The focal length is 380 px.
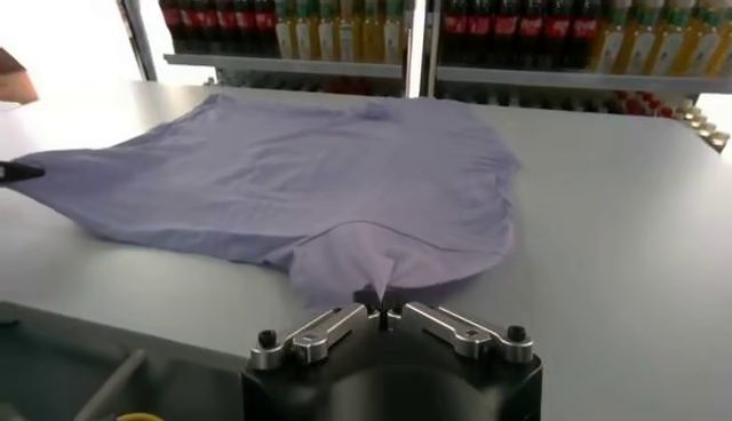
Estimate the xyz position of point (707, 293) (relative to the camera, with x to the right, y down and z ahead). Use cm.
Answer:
(30.0, 6.9, 33.5)

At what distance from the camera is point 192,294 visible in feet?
1.11

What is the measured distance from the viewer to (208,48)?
52.98 inches

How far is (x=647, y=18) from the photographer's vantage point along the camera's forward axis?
100.3 centimetres

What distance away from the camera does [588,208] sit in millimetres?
439

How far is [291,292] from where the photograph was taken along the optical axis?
0.34 meters

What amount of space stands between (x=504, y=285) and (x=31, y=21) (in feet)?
10.03

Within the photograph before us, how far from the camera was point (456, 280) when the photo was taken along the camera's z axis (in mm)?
348

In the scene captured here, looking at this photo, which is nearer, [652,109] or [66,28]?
[652,109]

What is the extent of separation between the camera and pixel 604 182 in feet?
1.59

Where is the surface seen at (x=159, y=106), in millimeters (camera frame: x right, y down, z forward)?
(-410, -211, 733)

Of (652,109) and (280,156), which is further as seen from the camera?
(652,109)

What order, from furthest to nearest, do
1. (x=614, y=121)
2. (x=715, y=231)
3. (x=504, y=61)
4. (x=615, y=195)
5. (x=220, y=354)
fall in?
(x=504, y=61), (x=614, y=121), (x=615, y=195), (x=715, y=231), (x=220, y=354)

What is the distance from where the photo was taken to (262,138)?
59.4 cm

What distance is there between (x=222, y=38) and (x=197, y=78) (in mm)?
670

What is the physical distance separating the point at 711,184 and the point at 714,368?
12.17 inches

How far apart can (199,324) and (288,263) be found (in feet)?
0.30
